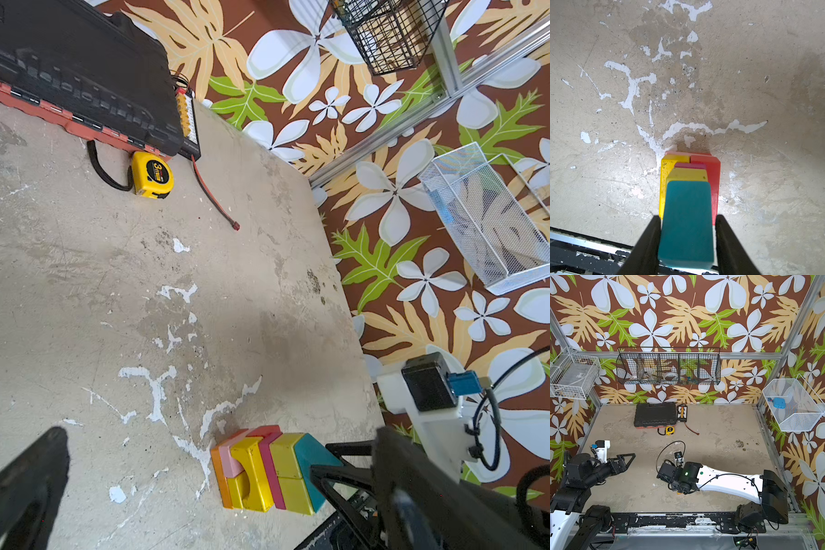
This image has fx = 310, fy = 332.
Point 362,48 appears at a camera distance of 54.1 cm.
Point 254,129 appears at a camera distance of 76.1 cm.
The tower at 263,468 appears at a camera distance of 32.4 cm.
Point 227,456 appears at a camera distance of 33.4 cm.
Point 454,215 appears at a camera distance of 75.0 cm.
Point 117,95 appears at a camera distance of 33.5 cm.
